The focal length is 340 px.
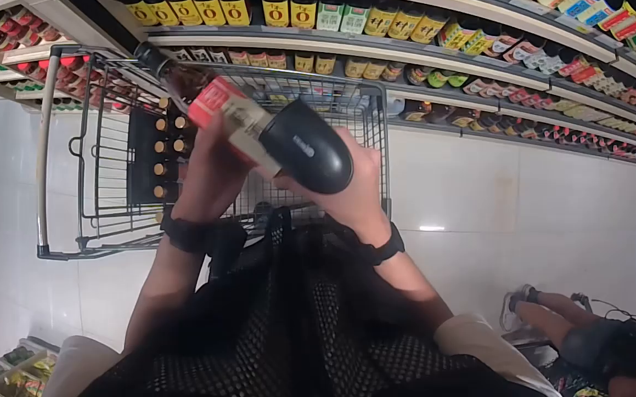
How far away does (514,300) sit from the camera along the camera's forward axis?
1610 millimetres

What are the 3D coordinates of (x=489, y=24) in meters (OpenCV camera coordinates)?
(0.413, -0.396, 0.643)

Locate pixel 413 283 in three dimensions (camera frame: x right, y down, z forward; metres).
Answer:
(0.128, 0.114, 0.429)

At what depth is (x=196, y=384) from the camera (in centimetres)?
21.5

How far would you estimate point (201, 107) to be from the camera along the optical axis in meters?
0.36

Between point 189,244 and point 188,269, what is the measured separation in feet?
0.10

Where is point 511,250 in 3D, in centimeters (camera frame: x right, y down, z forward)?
(115.8, 33.3, 177.3)

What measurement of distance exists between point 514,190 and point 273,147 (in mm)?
1812

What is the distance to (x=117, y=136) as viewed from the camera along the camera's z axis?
0.76 metres

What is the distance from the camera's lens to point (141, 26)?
0.73m

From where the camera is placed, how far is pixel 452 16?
2.174 feet

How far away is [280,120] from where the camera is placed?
1.088 ft

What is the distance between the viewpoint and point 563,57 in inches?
27.46

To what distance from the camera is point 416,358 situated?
0.26 m

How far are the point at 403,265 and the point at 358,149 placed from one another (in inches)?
6.69

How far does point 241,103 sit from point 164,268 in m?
0.22

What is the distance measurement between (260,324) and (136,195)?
27.00 inches
